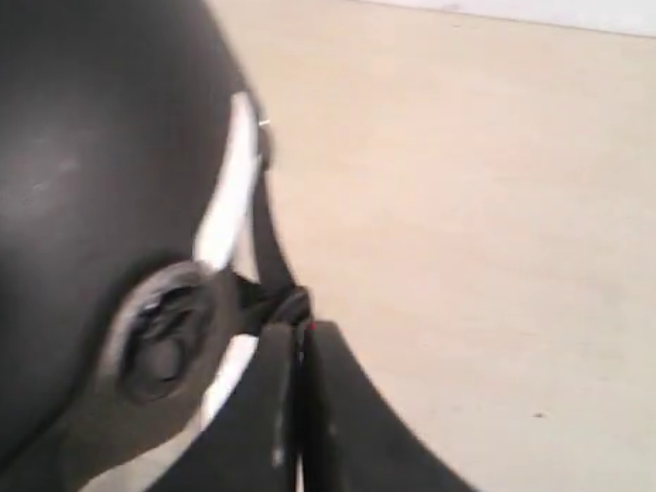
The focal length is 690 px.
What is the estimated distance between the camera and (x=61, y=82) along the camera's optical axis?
0.176 m

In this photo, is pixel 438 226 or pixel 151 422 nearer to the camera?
pixel 151 422

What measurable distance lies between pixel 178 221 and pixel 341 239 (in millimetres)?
356

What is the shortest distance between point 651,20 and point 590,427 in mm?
345

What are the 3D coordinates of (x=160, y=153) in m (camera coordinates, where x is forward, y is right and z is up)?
(0.201, -0.049, 0.027)

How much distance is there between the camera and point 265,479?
0.074 meters

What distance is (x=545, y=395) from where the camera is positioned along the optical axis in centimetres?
48.5

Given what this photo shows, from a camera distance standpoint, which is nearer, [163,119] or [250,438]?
[250,438]

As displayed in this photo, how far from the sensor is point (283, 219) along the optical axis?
0.579 metres

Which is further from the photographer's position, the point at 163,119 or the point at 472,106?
the point at 472,106

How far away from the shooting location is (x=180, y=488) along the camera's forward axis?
72 millimetres

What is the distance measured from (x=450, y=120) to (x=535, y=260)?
0.147 metres

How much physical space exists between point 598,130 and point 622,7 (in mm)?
110

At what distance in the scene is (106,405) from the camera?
0.646 ft

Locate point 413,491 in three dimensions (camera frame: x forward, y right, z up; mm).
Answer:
(72, 8, -24)

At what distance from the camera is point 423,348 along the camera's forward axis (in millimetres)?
511

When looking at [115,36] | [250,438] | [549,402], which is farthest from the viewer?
[549,402]

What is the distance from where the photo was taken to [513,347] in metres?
0.503

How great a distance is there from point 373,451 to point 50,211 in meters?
0.126

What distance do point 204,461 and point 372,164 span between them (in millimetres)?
526

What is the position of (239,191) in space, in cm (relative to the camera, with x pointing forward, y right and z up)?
(23.7, -3.0, 1.9)

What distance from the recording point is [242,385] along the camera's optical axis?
0.312ft

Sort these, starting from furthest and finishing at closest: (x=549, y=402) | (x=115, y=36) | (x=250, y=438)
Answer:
(x=549, y=402) > (x=115, y=36) > (x=250, y=438)
